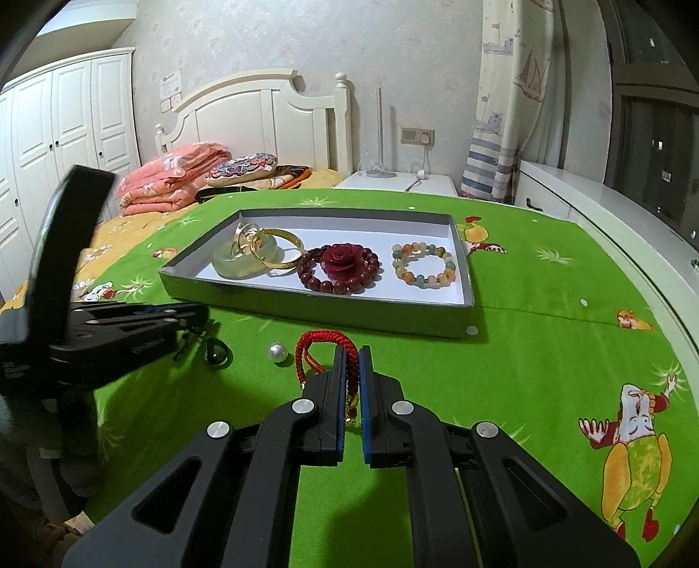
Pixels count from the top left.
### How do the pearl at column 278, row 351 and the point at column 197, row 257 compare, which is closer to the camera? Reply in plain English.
For the pearl at column 278, row 351 versus the point at column 197, row 257, closer to the camera is the pearl at column 278, row 351.

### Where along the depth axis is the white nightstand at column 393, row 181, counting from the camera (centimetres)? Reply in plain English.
The range from the camera to the white nightstand at column 393, row 181 is 114.6 cm.

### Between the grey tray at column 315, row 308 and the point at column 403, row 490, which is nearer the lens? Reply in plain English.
Of the point at column 403, row 490 and the grey tray at column 315, row 308, the one in front from the camera's view is the point at column 403, row 490.

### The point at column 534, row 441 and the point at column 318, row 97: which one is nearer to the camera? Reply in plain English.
Of the point at column 534, row 441 and the point at column 318, row 97, the camera is closer to the point at column 534, row 441.

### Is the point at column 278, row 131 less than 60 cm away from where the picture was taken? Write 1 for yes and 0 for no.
0

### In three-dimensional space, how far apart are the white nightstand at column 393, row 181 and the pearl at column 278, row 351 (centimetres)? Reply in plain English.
The Euclidean distance from the white nightstand at column 393, row 181 to the pearl at column 278, row 351 measures 113.0 cm.

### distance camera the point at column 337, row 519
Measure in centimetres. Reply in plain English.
The image puts the point at column 337, row 519 at a depth of 9.5 cm.

